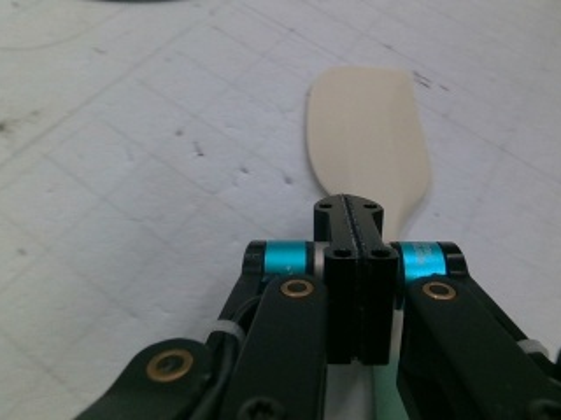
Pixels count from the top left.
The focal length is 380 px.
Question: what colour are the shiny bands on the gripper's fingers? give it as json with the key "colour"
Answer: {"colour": "blue"}

Question: how far the spot at (71, 356) from the blade located at (370, 132)
(in centimeters) Digits only.
Answer: 11.2

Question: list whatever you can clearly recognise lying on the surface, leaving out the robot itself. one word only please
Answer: spatula

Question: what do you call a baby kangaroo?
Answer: a joey

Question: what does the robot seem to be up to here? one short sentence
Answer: it seems to be picking up or handling a kitchen utensil.

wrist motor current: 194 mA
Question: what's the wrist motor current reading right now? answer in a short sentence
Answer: the wrist motor current is 194 mA.

